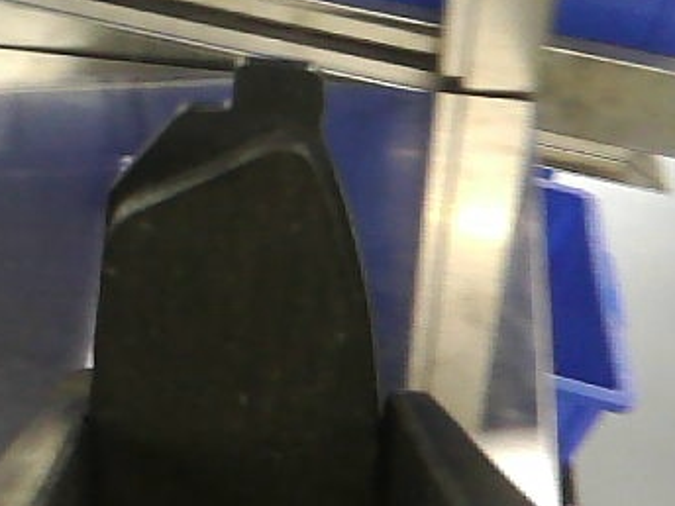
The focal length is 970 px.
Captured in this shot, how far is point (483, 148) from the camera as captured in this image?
619 mm

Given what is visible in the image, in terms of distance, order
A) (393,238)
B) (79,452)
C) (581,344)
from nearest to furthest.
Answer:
1. (79,452)
2. (393,238)
3. (581,344)

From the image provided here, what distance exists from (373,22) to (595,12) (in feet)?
0.537

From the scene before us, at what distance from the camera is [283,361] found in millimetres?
128

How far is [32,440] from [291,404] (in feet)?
0.119

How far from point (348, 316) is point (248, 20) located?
24.32 inches

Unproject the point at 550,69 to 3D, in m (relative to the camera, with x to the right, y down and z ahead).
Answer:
(0.151, -0.131, 0.712)

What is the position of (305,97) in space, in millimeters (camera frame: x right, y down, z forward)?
(-4, -22, 137)

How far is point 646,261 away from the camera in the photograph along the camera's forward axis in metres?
1.773

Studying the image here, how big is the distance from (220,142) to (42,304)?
0.394 m

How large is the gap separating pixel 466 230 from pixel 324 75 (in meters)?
0.181

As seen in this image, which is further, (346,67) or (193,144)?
(346,67)

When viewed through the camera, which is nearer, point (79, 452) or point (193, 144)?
point (79, 452)

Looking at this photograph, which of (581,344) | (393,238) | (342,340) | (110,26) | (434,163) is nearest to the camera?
(342,340)

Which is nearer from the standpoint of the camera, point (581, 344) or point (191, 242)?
point (191, 242)

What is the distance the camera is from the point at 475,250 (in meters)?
0.547

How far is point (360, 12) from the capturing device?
2.259 feet

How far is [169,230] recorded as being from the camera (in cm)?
12.7

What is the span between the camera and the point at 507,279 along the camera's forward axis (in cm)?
53.0

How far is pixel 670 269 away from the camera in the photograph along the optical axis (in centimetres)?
176.1

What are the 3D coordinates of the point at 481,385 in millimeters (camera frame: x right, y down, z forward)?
(67, 62, 471)

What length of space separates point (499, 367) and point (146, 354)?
368 millimetres

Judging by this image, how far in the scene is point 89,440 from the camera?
0.103 m
